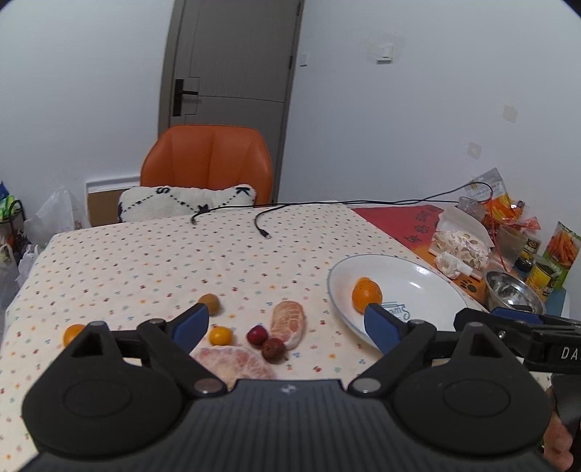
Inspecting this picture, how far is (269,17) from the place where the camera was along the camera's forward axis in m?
1.340

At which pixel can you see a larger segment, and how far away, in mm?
(232, 365), 231 mm

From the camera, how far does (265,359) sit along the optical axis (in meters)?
0.259

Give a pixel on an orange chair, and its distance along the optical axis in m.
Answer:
(207, 160), 0.929 m

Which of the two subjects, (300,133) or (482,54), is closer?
(482,54)

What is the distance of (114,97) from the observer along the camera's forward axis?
116.8 centimetres

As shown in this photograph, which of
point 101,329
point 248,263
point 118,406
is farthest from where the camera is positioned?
point 248,263

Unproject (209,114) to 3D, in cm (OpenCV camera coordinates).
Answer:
(-50.2, -81.1, 151.6)

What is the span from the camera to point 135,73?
1163mm

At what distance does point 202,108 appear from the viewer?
1.475 meters

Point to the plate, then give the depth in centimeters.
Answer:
[418,276], 39.0 centimeters

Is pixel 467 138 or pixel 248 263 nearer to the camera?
pixel 248 263

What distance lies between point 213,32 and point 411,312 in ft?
5.840

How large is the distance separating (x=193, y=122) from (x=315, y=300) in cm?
153.7

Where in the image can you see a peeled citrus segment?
(289, 323)

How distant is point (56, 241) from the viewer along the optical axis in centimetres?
37.5

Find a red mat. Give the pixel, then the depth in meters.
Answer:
[399,222], 0.691 meters

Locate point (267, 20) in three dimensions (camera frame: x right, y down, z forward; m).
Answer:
(-0.142, -1.488, 1.348)

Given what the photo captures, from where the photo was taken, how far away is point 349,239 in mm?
539

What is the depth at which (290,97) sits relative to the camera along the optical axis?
171.1cm

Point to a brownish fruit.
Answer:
(210, 303)

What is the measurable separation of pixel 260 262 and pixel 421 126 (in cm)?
92.2

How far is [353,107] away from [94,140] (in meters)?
1.493
